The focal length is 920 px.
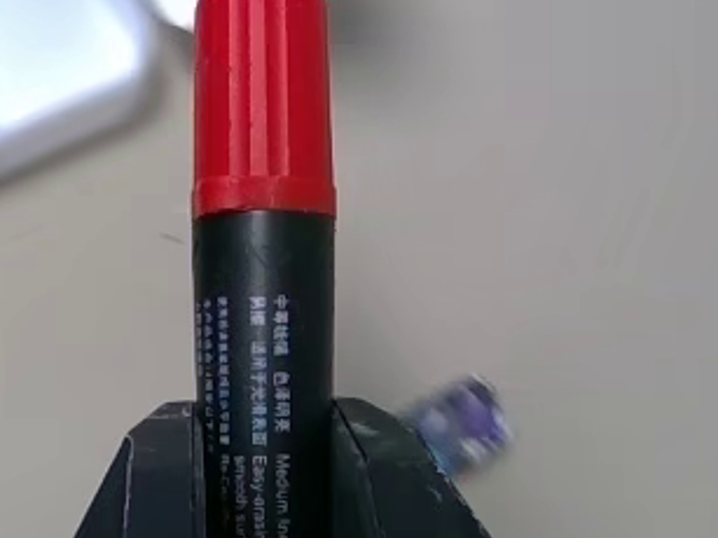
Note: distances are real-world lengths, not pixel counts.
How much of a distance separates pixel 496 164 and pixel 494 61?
29 mm

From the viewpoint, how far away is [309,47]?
12.7 cm

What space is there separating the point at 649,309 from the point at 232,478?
169mm

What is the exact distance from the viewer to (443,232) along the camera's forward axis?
0.811 ft

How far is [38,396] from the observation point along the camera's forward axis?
20.7cm

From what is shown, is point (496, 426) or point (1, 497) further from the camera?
point (496, 426)

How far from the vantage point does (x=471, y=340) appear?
0.241 metres

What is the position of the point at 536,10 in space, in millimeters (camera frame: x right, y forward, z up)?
(47, 273, 69)

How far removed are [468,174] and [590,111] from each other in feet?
0.132

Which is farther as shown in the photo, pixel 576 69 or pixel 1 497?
pixel 576 69

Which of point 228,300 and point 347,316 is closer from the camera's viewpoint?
point 228,300

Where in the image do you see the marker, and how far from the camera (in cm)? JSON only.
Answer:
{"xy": [265, 265], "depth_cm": 11.8}

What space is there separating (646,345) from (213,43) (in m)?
0.166

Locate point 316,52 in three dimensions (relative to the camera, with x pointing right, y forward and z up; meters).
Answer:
(-0.006, 0.128, 0.029)

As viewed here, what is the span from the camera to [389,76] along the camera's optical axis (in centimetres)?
25.6

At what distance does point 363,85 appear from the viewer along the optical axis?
0.830ft

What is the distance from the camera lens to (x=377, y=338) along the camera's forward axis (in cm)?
23.5

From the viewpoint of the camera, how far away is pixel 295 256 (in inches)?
4.71
